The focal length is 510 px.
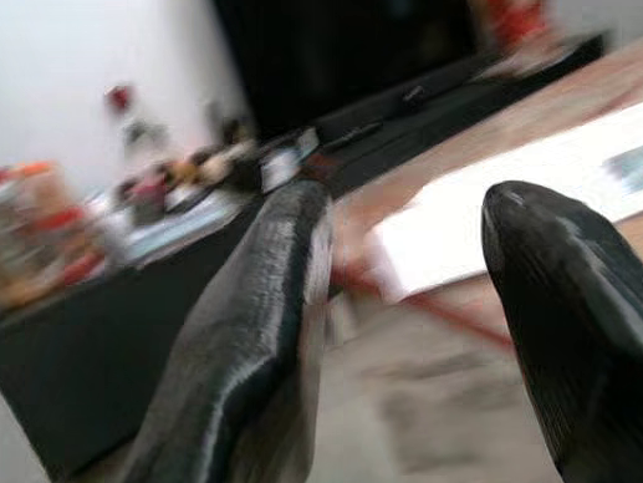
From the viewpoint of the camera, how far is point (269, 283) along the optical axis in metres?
0.063

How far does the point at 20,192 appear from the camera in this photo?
40.58 inches

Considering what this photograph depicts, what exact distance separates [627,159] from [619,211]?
2.89 inches

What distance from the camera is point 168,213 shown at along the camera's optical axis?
109.0 cm

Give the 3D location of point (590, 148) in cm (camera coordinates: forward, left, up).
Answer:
(37.3, -20.4, 7.0)

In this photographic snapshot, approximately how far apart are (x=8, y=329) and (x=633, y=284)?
108.0cm

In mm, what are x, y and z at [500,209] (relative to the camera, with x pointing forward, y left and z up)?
(84, -30, 5)

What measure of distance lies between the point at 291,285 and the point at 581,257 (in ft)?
0.122

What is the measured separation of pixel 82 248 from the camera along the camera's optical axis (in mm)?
1146

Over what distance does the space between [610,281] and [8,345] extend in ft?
3.536

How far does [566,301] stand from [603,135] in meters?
0.386

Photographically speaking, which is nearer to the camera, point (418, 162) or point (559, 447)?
point (559, 447)

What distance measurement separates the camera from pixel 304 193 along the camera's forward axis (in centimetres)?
8.4

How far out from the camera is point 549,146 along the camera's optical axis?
41.2 centimetres

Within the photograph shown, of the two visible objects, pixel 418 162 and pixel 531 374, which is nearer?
pixel 531 374

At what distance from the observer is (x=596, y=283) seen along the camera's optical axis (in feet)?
0.199

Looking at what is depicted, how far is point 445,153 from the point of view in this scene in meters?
0.531

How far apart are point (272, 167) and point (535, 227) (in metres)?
1.148

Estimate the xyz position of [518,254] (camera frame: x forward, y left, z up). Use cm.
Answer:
(7.7, -3.0, -0.2)

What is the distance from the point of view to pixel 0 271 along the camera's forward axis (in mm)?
1021
